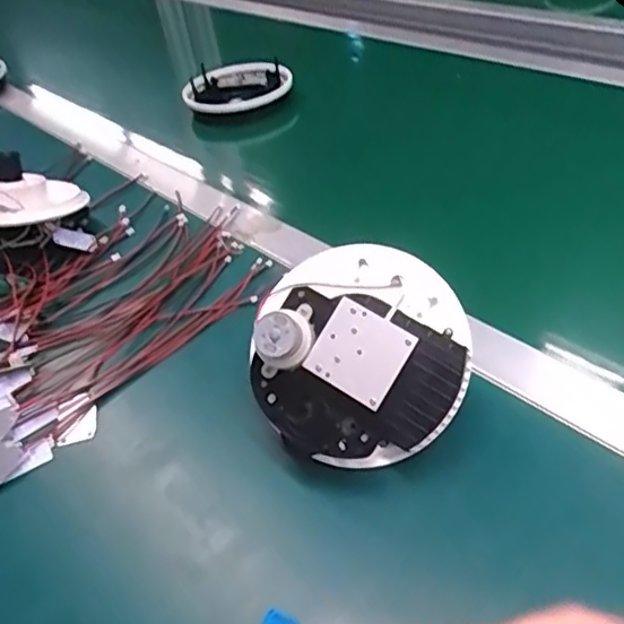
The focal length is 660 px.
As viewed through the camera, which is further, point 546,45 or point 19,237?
point 546,45

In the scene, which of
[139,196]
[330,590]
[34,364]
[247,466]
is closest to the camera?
[330,590]

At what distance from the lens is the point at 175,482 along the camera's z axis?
1.260 feet

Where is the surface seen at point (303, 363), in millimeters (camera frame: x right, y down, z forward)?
(-5, 28, 359)

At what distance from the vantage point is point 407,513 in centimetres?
35.6

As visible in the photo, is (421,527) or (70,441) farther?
(70,441)

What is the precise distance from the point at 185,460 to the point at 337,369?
11.4 cm

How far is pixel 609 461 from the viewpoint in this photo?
345 mm

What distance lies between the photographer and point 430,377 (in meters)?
0.35

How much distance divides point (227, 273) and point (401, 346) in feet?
0.72

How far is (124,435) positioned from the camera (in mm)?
418

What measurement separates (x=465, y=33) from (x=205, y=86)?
875mm

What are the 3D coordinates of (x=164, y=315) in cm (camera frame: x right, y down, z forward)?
(-11.1, 0.3, 50.2)

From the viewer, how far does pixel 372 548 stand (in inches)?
13.70

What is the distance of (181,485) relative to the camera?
0.38 metres

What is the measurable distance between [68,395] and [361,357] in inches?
8.52

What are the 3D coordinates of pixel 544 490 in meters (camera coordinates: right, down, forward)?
(0.123, 0.094, 0.351)

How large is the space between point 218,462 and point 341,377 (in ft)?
0.32

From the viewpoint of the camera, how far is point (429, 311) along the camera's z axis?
377 mm

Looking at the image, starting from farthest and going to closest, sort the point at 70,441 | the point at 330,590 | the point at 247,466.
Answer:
the point at 70,441 > the point at 247,466 > the point at 330,590

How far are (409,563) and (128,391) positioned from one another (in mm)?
219

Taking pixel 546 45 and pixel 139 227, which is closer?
pixel 139 227

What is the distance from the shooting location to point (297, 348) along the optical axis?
354 mm
